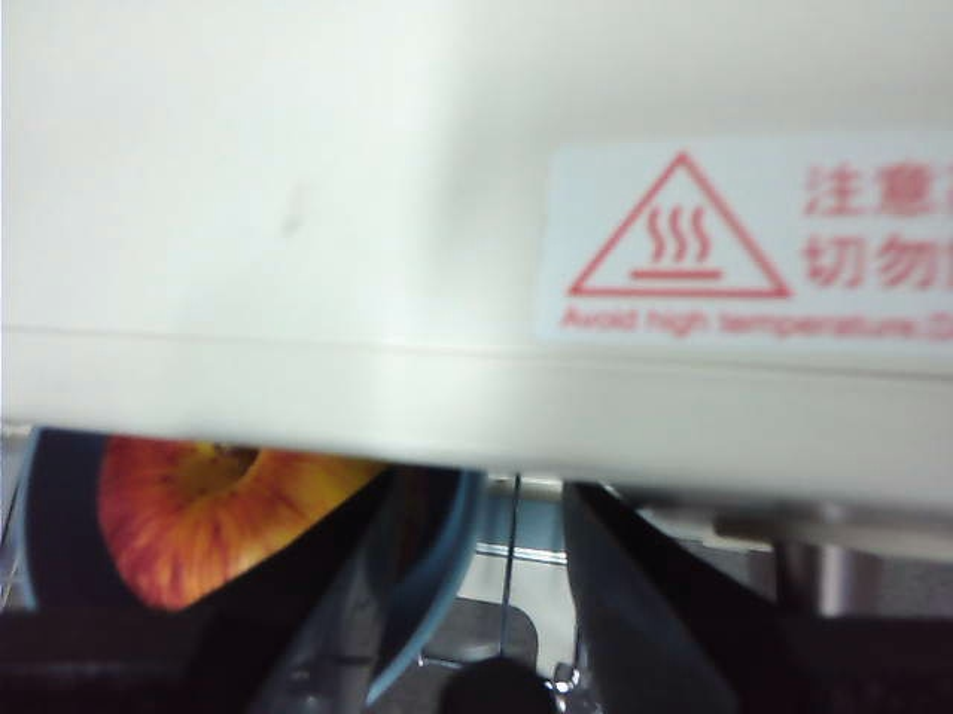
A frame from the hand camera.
fingertip-to-apple at (x=195, y=513) distance - 7 cm
